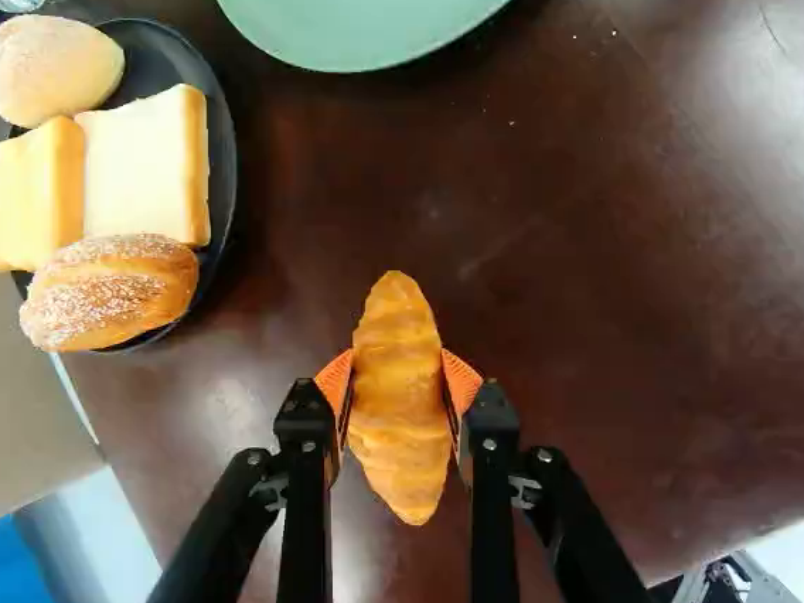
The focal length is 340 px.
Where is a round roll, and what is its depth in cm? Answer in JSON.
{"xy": [53, 74], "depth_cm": 23.0}
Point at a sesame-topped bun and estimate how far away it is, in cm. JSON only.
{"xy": [108, 295], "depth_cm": 19.2}
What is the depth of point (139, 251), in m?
0.201
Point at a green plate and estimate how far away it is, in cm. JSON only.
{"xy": [371, 7], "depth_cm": 20.7}
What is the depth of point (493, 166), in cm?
19.6
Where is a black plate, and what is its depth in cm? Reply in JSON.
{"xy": [224, 171], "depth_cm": 23.5}
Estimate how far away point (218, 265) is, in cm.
23.0
